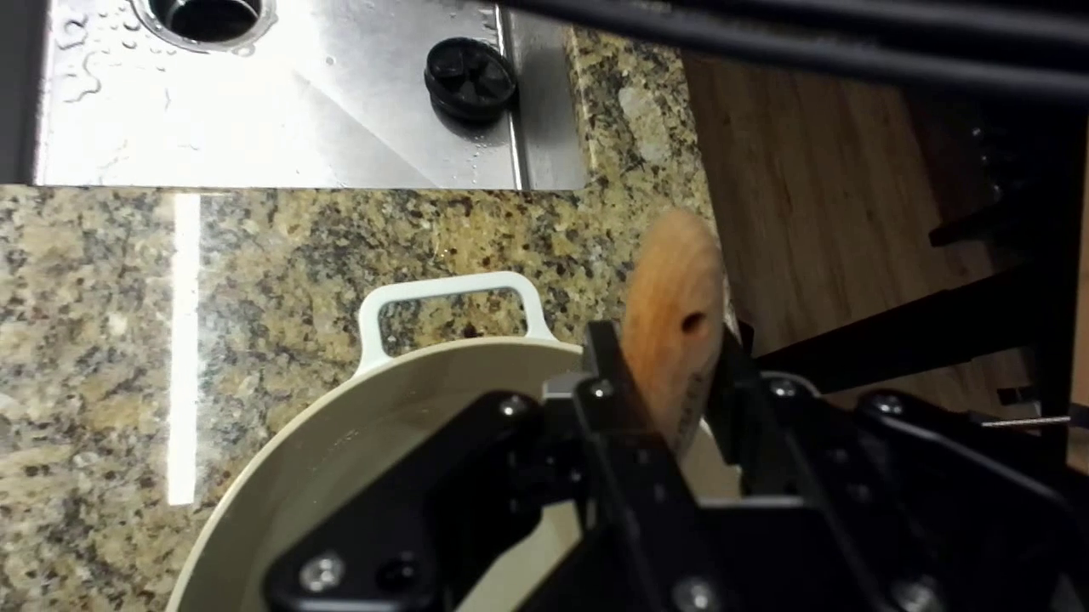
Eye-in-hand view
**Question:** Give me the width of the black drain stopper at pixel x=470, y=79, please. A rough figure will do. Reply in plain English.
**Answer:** Side to side, the width of the black drain stopper at pixel x=470, y=79 is about 3 in.

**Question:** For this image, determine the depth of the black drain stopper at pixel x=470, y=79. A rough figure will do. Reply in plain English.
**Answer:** The black drain stopper at pixel x=470, y=79 has a depth from the camera of 23 in.

